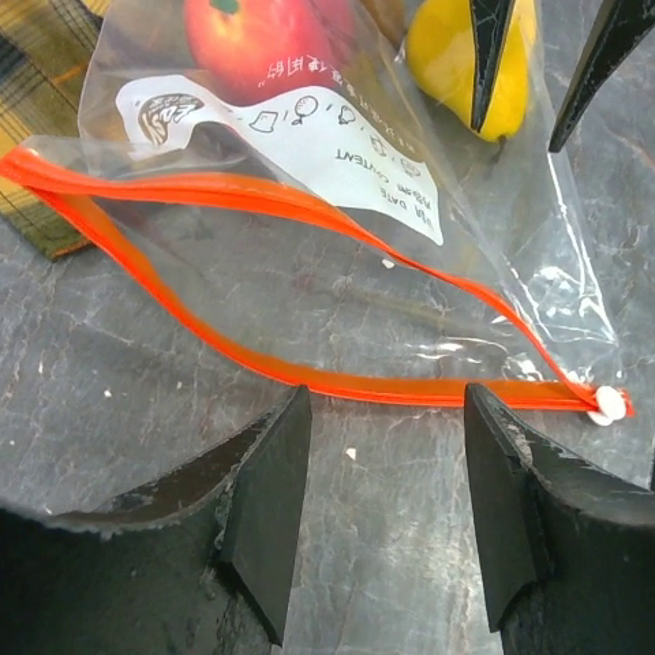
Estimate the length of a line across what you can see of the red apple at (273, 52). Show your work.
Physical size ≈ 6.4 cm
Edges: (191, 52), (333, 52)
Size in pixels = 333 − 191 = 142 px
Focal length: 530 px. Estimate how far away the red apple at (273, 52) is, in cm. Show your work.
Depth = focal length × physical size ÷ size in pixels = 530 × 6.4 ÷ 142 = 23.9 cm
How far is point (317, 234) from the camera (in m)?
0.26
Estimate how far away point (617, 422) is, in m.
0.25
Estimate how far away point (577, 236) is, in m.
0.30
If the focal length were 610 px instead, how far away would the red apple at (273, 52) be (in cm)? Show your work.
Depth = focal length × physical size ÷ size in pixels = 610 × 6.4 ÷ 142 = 27.5 cm
